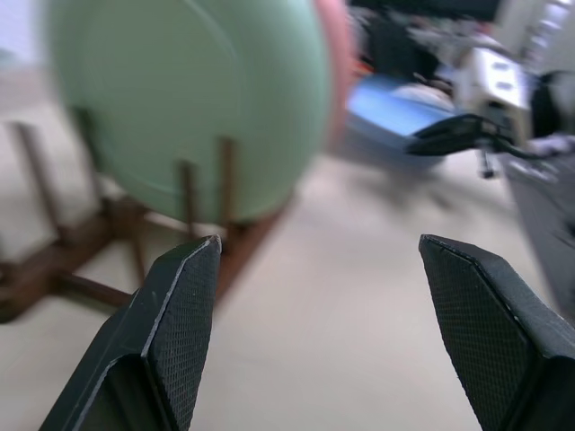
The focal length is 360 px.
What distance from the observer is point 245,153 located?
0.645ft

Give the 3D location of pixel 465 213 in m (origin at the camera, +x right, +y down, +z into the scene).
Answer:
(0.174, -0.004, 0.346)

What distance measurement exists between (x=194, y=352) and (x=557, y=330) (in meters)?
0.069

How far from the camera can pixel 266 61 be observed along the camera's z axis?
168 millimetres

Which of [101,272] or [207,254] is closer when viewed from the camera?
[207,254]

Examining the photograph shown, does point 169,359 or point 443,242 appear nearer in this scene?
point 169,359

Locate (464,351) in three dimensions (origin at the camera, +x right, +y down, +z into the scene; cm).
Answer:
(3.9, 3.0, 7.8)

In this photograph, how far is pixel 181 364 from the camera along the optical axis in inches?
2.72

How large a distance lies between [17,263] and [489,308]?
0.239 metres

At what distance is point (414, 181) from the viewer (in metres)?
0.389

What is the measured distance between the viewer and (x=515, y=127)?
1.006 ft

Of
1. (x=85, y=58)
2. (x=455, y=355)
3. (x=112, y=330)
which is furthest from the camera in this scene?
(x=85, y=58)

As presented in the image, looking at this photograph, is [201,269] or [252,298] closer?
[201,269]

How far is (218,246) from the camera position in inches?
4.12

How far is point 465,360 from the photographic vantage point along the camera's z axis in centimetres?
7.8

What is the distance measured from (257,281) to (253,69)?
0.131 metres

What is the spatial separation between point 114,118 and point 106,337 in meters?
0.185

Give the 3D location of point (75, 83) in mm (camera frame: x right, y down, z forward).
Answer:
(-127, -79, 207)

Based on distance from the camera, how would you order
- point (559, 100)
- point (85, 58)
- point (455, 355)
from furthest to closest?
point (559, 100)
point (85, 58)
point (455, 355)

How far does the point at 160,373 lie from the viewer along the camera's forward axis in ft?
0.198

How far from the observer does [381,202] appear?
0.344m

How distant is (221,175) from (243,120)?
0.114 ft

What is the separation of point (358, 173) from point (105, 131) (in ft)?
0.843
